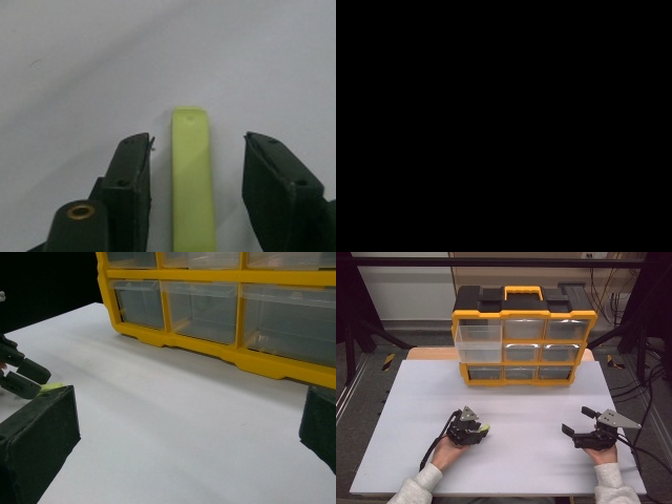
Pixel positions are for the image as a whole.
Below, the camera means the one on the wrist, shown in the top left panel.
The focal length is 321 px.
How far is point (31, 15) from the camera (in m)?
0.15
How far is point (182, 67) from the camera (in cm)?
14.1
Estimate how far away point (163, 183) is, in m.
0.12
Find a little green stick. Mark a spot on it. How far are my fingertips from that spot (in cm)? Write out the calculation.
Where the fingertips would meet: pixel (192, 162), depth ≈ 11.4 cm
Little green stick: pixel (192, 202), depth ≈ 10.4 cm
Forward = object depth − fingertip depth = 10.4 − 11.4 = -1.0 cm
Right of the fingertips ≈ -0.1 cm
Down from the fingertips ≈ 1.2 cm
Straight-line distance = √(forward² + right² + down²) = √((-1.0)² + (-0.1)² + 1.2²) = 1.6 cm
